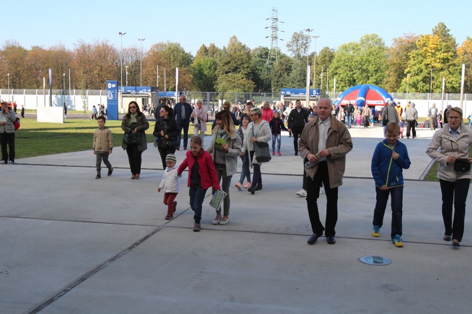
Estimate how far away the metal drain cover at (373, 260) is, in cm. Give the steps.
Edge pixels: (359, 260), (391, 260)
Physical span ≈ 35.4 cm
Span in the image = 391 − 359 = 32 px
Focal length ≈ 510 px
Distance = focal length × physical span / span in the image = 510 × 35.4 / 32 = 564.2 cm
